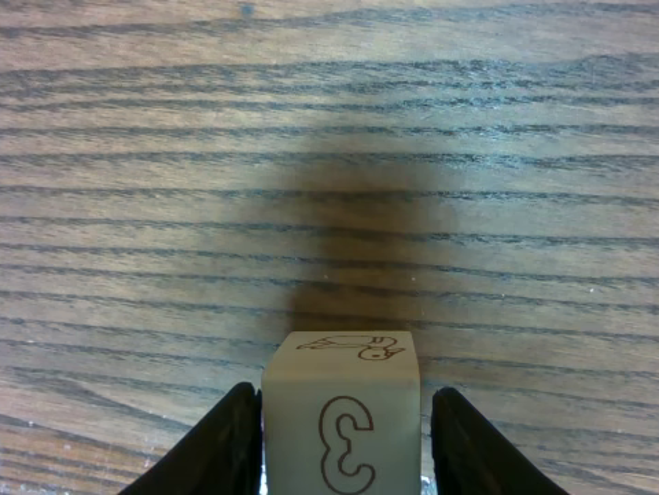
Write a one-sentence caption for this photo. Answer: A pale block with drawings on its faces sits between two black gripper fingers above a wood-grain surface.
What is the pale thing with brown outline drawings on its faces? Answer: A cube-shaped block
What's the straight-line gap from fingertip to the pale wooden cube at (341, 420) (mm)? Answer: 15
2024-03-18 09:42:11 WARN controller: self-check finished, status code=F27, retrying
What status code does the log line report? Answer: F27
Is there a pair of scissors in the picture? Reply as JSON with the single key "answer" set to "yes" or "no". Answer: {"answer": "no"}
